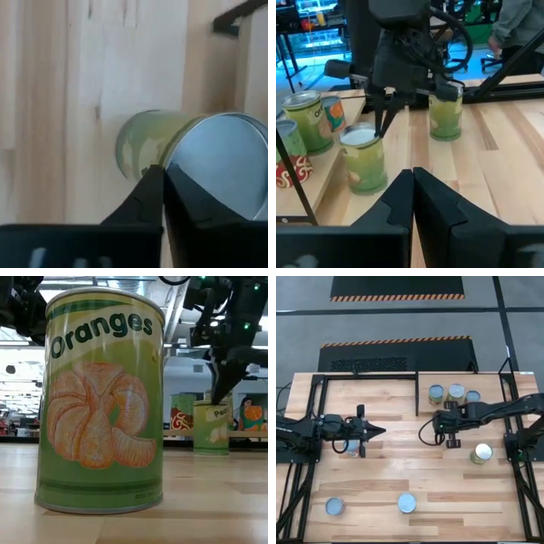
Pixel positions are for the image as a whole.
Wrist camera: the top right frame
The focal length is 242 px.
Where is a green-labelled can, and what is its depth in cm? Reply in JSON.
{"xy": [362, 158], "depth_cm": 36.0}
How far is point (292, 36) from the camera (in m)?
3.496
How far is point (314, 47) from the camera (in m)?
3.565
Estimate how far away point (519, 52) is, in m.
0.575
